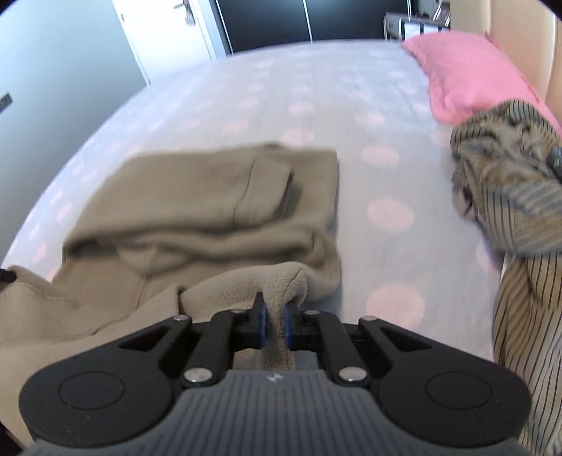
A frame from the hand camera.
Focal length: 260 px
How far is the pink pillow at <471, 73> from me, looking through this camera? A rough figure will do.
~49 cm
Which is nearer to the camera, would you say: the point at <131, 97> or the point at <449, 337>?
the point at <449, 337>
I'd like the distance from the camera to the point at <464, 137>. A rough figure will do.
~37 cm
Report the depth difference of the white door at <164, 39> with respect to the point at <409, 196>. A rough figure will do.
~143 cm
